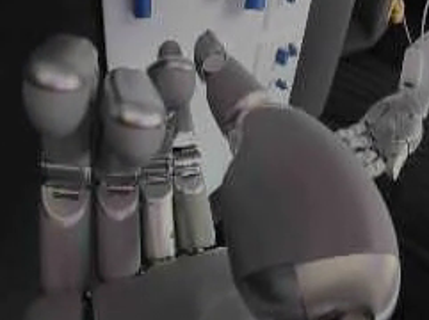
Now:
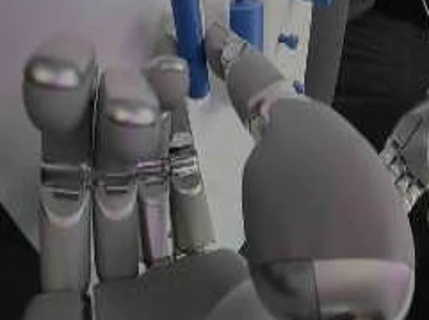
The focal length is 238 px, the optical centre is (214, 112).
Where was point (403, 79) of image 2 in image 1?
hidden
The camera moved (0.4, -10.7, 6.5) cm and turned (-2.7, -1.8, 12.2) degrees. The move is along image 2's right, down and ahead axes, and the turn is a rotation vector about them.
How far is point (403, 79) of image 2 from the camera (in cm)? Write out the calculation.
Same point in image 1: hidden, so can't triangulate
Depth ≈ 139.8 cm
